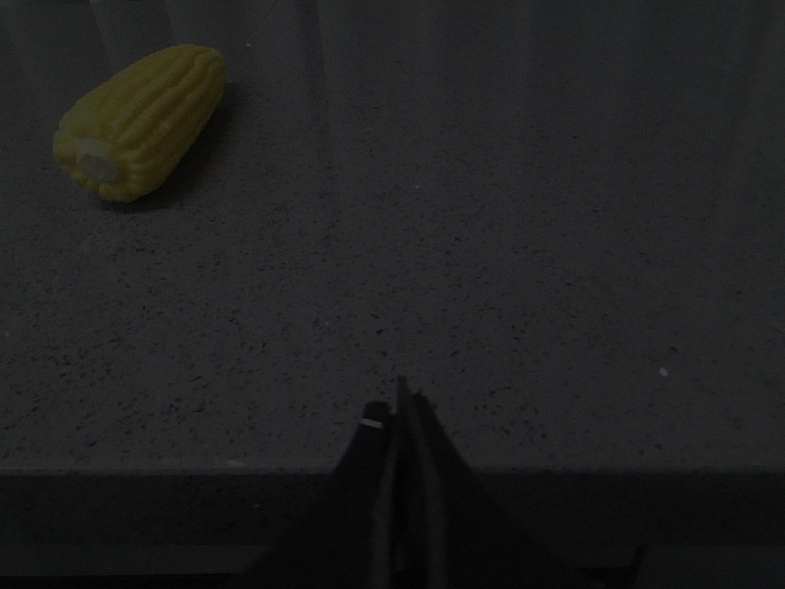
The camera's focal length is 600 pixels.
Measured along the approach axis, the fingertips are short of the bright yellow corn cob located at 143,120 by 7.3 inches.
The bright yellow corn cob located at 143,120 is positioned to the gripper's left.
